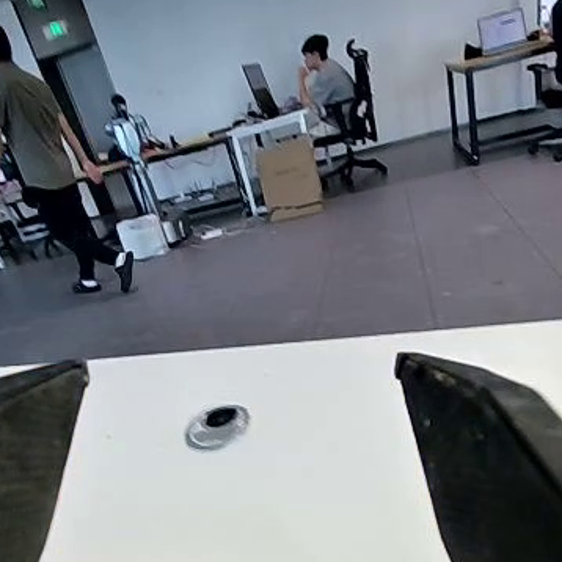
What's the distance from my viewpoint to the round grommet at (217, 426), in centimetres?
36.9
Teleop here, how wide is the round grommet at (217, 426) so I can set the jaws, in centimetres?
5.1
